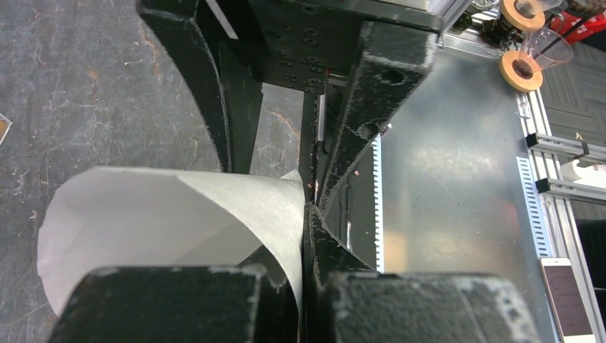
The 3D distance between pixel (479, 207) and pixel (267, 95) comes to 480 millimetres.
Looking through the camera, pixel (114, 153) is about 485 millimetres away.
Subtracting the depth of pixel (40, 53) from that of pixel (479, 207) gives 111 millimetres.
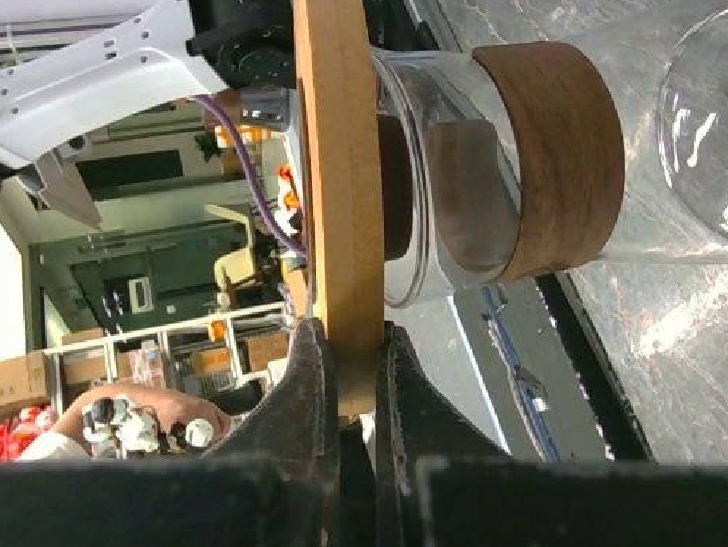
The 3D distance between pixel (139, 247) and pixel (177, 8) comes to 5047 millimetres.
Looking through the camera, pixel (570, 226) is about 163 millimetres away.
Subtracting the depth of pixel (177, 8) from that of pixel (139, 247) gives 4749 millimetres.
